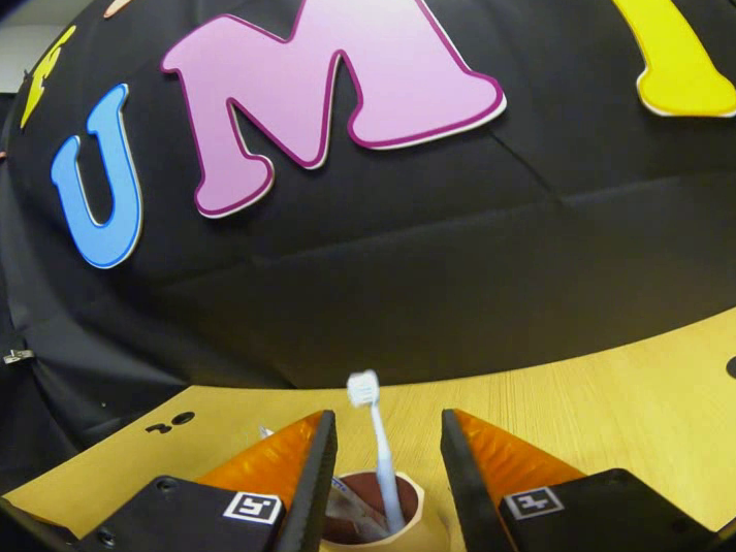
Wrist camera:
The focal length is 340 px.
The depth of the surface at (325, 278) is 0.365 m.
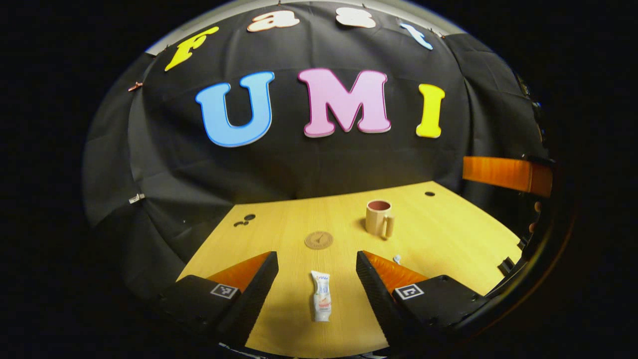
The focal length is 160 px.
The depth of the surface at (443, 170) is 0.686 m.
